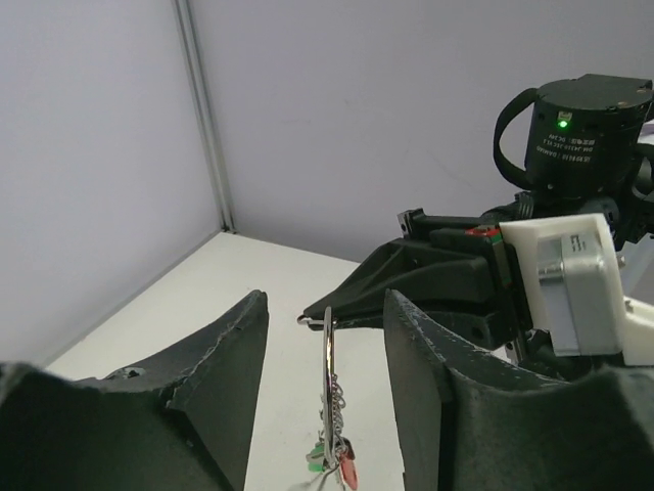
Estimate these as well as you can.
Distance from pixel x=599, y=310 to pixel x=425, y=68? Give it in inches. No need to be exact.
Straight line: 23 in.
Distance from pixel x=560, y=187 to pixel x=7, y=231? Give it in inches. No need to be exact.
Straight line: 29 in.
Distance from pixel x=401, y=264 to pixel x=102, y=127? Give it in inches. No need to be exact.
Straight line: 26 in.
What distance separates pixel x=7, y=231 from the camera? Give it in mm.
The depth is 605 mm.
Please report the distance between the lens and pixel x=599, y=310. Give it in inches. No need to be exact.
I'd estimate 6 in.
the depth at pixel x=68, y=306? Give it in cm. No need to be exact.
That's 72 cm.
